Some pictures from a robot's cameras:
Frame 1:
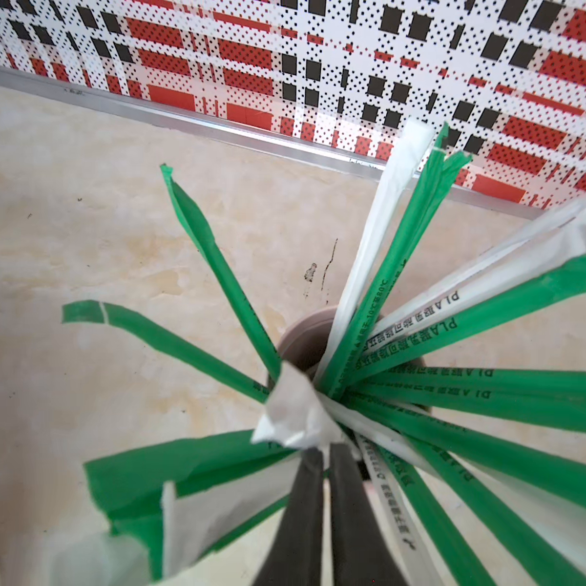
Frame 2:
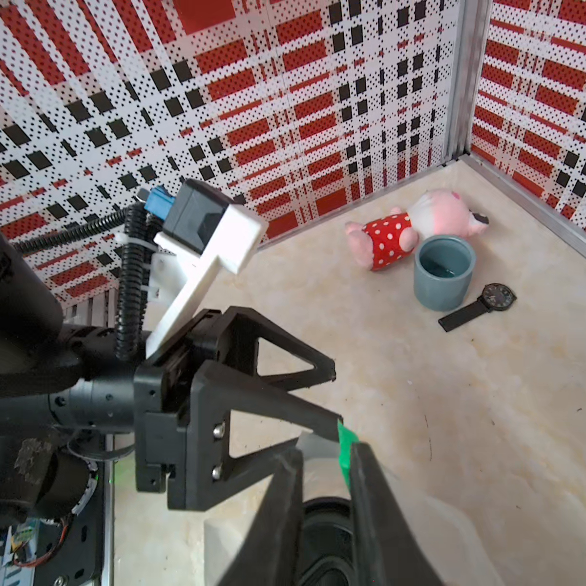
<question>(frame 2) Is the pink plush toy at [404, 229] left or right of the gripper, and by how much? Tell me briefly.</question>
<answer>Probably 11.5 cm to the right.</answer>
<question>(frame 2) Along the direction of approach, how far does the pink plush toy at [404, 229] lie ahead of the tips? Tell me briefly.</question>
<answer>The pink plush toy at [404, 229]: 40.7 cm.</answer>
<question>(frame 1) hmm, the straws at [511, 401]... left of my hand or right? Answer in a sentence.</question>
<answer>Pretty sure it's right.</answer>
